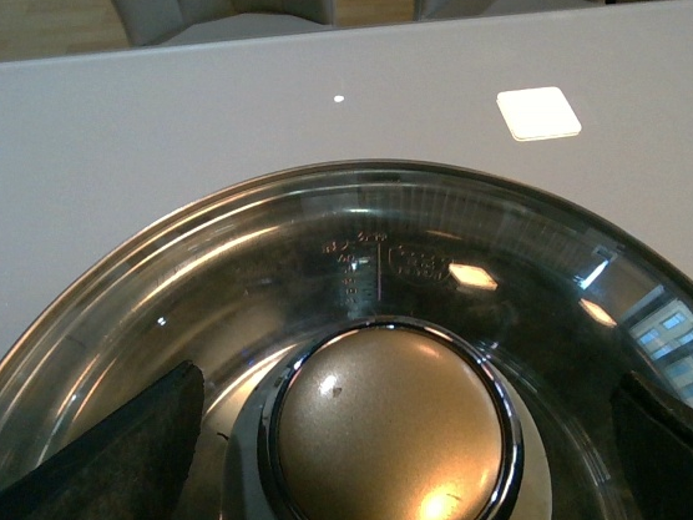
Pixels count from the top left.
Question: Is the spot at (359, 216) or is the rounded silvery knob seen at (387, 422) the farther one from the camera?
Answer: the spot at (359, 216)

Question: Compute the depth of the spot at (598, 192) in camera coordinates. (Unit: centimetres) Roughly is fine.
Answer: roughly 38 cm

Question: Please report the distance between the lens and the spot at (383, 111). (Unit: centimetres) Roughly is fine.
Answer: roughly 46 cm

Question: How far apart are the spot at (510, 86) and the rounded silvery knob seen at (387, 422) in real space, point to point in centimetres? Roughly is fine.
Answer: roughly 45 cm

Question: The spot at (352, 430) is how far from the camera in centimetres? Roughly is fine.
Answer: roughly 8 cm

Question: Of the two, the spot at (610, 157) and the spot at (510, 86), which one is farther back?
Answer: the spot at (510, 86)

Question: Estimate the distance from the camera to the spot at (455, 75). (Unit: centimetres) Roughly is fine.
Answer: roughly 48 cm

